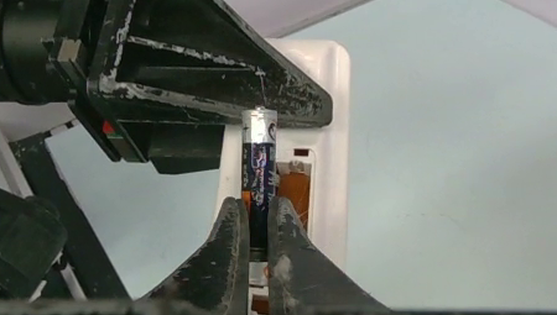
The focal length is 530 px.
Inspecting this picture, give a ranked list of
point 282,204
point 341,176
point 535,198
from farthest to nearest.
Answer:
point 535,198 → point 341,176 → point 282,204

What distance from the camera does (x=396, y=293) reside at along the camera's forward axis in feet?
1.63

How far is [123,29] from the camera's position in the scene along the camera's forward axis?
19.3cm

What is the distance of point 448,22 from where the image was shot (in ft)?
2.67

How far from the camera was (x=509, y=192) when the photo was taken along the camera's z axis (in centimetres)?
57.9

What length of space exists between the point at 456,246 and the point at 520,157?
0.16 metres

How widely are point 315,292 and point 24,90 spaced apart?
191 millimetres

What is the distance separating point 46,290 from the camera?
0.48 metres

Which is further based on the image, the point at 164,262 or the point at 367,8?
the point at 367,8

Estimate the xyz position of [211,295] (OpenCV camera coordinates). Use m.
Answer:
(-0.010, 0.021, 0.081)

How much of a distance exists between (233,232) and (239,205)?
0.02 meters

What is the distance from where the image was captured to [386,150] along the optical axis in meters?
0.63

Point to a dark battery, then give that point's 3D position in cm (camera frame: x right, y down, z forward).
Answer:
(263, 176), at (-0.4, 0.5, 13.9)

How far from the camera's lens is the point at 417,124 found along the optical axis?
0.66m

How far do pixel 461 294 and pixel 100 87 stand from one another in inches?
16.33

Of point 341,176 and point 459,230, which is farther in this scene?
point 459,230

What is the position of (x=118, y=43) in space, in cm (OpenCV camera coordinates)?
(-5.8, -4.1, 19.0)

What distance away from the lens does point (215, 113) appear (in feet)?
0.62
